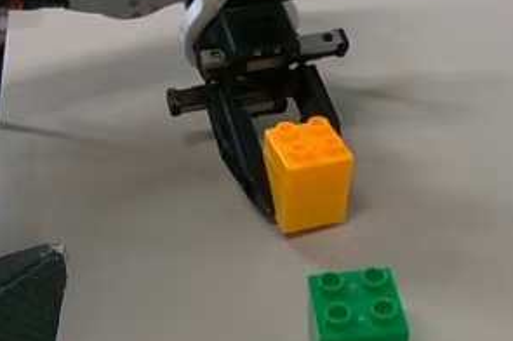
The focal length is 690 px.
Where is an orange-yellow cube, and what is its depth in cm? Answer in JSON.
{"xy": [310, 164], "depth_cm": 29.0}
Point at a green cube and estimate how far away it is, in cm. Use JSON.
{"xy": [357, 315], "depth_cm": 23.2}
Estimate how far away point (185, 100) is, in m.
0.36
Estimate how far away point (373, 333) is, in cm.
22.6
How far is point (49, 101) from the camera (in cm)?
43.2
